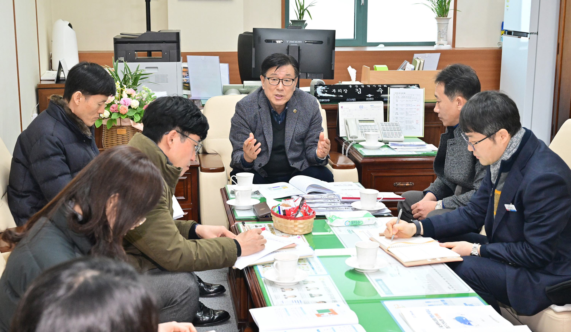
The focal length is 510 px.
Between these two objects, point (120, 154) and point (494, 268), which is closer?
point (120, 154)

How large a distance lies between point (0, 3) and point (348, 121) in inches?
89.5

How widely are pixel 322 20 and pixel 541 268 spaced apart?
456cm

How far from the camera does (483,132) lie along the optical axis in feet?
5.66

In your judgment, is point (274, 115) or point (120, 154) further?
point (274, 115)

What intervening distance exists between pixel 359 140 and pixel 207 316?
5.31ft

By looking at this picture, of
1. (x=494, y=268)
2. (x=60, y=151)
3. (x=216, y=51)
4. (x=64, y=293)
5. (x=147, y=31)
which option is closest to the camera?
(x=64, y=293)

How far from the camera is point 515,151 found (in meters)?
1.70

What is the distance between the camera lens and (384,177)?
3.05 metres

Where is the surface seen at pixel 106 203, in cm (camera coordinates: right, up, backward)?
(-40, -8, -113)

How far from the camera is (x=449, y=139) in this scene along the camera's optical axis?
2412 millimetres

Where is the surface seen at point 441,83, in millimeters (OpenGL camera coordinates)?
(745, 397, -2416)

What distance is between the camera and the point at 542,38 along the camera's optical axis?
4738 mm

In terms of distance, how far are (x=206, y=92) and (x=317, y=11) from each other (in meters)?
2.40

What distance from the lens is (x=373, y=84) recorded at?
12.0 ft

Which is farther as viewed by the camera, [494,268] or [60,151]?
[60,151]

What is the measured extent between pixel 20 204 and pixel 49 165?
0.21 metres

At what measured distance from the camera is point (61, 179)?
6.90ft

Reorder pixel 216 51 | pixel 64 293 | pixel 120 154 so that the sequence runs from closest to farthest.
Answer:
pixel 64 293 → pixel 120 154 → pixel 216 51

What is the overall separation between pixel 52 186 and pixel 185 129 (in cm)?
73

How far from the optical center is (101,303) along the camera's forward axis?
624mm

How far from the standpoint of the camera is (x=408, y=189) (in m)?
3.11

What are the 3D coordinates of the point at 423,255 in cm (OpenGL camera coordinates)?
(44, -29, -163)
